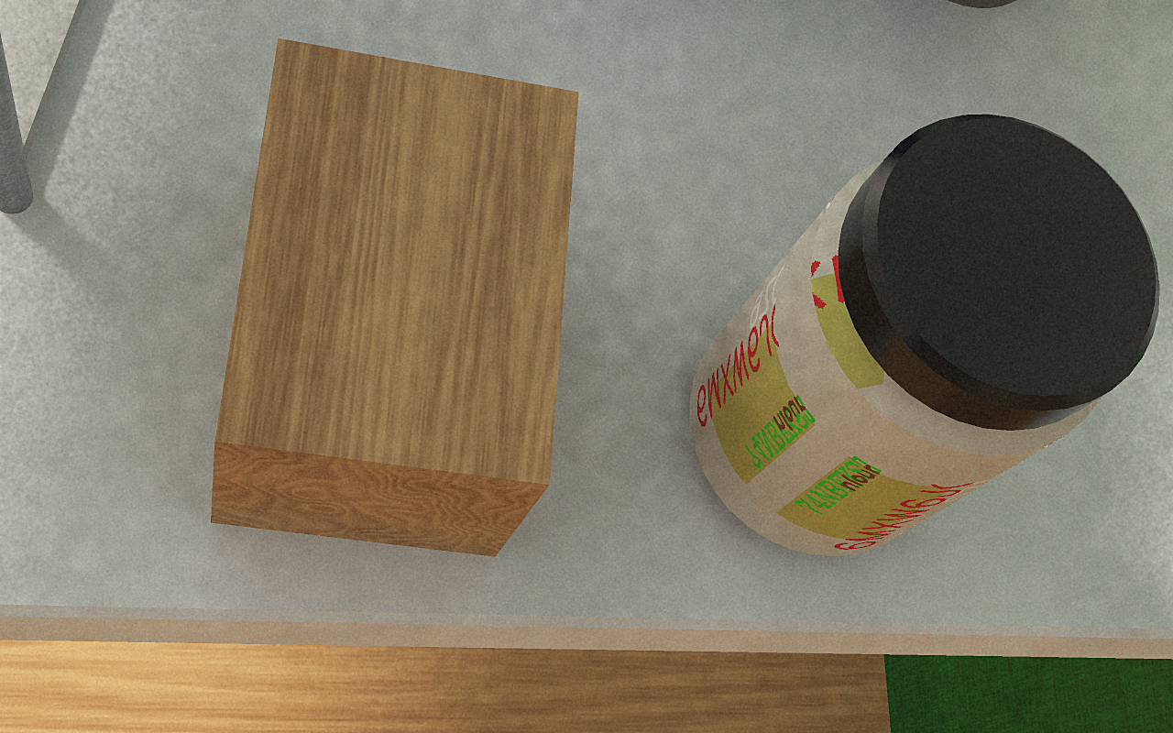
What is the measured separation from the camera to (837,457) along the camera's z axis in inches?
12.03

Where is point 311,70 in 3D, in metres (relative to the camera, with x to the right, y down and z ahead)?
(-0.054, -0.058, 0.311)

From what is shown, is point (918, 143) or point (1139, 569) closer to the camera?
point (918, 143)

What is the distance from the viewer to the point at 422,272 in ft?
0.989

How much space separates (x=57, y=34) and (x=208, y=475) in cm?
10.8

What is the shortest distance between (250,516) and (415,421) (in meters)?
0.056

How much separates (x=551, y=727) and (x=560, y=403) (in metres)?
0.917

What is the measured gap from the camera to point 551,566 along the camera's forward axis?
0.347m

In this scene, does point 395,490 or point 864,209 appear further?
point 395,490

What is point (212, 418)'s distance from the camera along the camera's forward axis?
1.117 feet

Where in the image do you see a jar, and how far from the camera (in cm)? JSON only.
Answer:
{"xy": [925, 335], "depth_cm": 26.8}

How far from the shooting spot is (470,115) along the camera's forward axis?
1.035ft

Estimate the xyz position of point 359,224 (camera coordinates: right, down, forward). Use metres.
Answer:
(-0.043, -0.027, 0.302)

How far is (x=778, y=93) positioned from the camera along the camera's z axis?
0.404 metres

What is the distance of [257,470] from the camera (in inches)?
11.64

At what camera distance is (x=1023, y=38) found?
42.8 centimetres

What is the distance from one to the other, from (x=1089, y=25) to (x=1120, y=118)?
29 millimetres

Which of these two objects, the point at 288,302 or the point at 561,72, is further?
the point at 561,72
